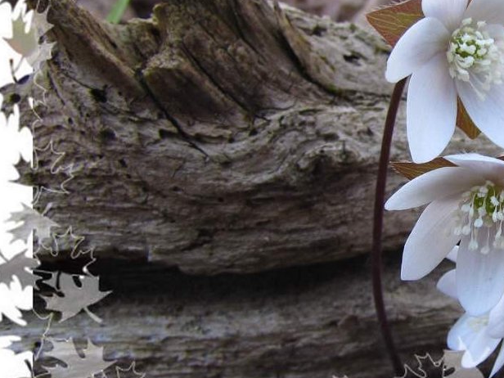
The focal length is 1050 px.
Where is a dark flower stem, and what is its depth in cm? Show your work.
Location: (379, 224)
Edges: (396, 374), (398, 82)
Apparent span = sqrt((398 - 396)^2 + (374 - 82)^2) = 292 px
Real span ≈ 3.6 cm
Depth = focal length * real span / apparent span = 1050 * 3.6 / 292 = 12.9 cm
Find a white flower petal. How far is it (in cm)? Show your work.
Location: (430, 110)
Edges: (425, 162), (436, 55)
Apparent span = sqrt((436 - 425)^2 + (162 - 55)^2) = 108 px
Real span ≈ 1.2 cm
Depth = focal length * real span / apparent span = 1050 * 1.2 / 108 = 11.7 cm
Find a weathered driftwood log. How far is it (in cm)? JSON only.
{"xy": [233, 189], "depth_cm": 13.9}
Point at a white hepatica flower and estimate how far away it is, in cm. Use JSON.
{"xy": [479, 55], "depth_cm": 12.0}
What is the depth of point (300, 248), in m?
0.144
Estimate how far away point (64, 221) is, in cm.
13.8
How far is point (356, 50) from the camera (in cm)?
15.6
